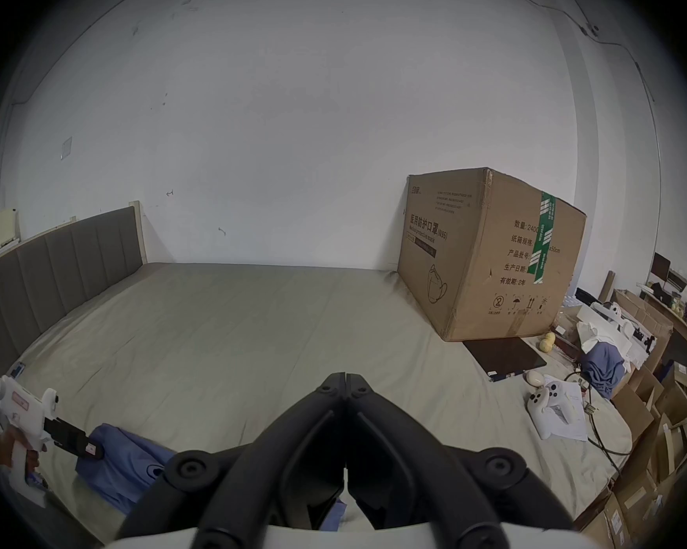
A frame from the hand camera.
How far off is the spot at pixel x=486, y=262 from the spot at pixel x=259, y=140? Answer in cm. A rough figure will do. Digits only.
105
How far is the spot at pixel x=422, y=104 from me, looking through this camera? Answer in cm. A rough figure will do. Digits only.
85
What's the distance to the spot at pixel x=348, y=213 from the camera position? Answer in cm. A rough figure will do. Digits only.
105
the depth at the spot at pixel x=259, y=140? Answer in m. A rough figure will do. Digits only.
0.89
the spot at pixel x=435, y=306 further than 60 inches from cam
No
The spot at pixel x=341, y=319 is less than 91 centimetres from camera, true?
Yes
